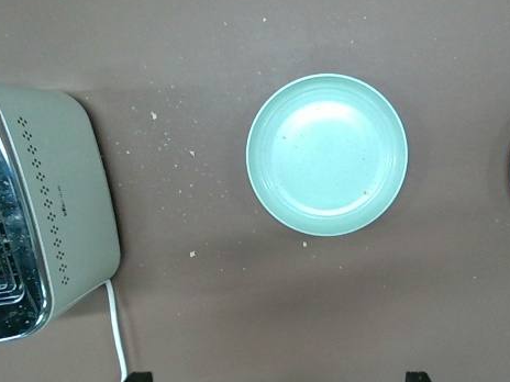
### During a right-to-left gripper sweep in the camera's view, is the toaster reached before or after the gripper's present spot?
After.

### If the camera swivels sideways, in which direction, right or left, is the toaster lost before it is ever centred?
Right.

